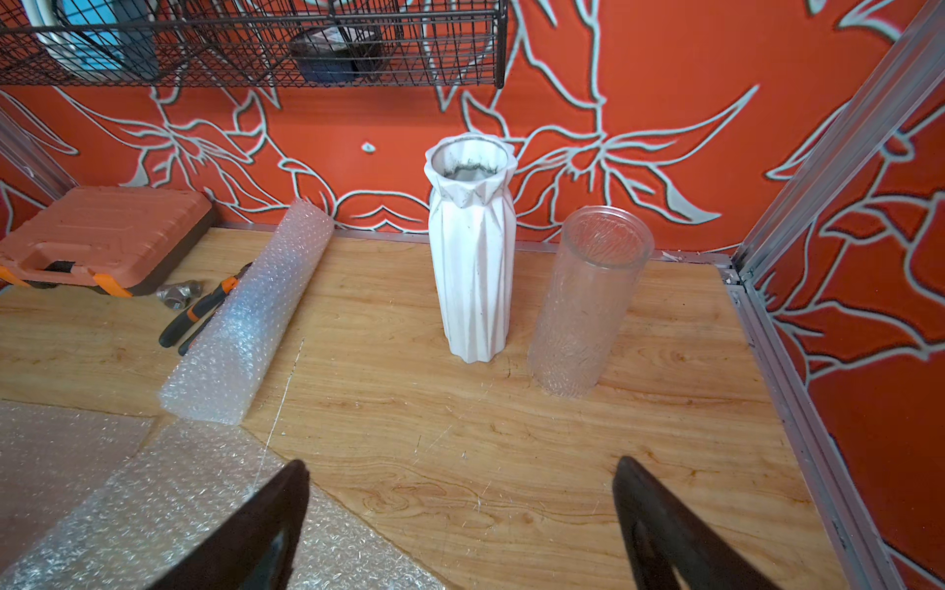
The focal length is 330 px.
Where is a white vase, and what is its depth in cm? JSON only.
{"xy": [470, 162], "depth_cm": 28.5}
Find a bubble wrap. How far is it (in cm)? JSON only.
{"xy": [211, 386], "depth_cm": 35.1}
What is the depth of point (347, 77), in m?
0.29
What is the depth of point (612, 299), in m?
0.26
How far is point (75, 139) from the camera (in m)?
0.56
